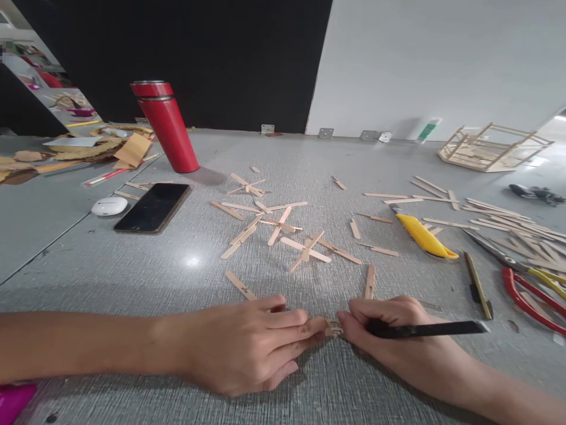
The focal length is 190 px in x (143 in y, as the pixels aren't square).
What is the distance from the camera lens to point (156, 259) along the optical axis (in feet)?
0.901

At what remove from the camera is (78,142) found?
51.9cm

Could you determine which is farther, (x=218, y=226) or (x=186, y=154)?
(x=186, y=154)

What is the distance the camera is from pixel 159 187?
0.386 meters

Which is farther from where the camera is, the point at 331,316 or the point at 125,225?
the point at 125,225

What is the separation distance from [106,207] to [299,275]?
37.0 centimetres

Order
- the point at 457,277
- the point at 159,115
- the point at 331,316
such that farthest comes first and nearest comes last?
the point at 159,115 > the point at 457,277 > the point at 331,316

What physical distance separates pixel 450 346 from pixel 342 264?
0.461 ft

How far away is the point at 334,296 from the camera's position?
25.6 cm

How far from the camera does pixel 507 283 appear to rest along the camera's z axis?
0.964 feet

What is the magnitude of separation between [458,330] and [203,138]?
0.790m

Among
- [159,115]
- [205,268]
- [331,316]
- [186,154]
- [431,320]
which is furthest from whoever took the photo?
[186,154]

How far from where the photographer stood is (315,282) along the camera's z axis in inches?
10.59

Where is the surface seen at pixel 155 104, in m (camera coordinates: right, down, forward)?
(-0.232, -0.259, 0.329)

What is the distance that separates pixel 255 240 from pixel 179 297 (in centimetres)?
14.4

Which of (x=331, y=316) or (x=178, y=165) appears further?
(x=178, y=165)

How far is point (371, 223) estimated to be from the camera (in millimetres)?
372

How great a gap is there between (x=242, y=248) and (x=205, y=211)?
0.131 m

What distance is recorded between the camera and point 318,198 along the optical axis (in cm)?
42.1

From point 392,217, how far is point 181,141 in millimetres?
489

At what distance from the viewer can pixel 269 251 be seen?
303 mm

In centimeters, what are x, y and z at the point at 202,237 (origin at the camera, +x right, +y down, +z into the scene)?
(-13.6, 5.5, 31.4)

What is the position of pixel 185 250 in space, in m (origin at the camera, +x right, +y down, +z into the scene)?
(-0.153, 0.080, 0.291)
